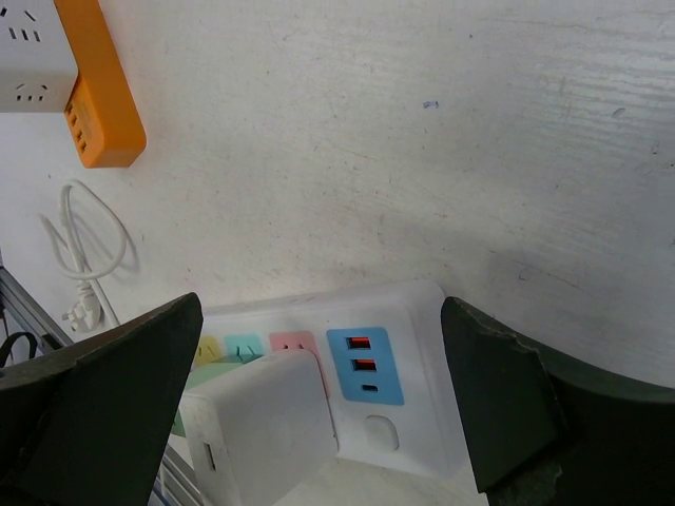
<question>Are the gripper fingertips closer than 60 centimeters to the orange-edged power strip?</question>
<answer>Yes</answer>
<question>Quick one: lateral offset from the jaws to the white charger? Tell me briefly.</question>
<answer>Close to 2.4 centimeters to the left.</answer>
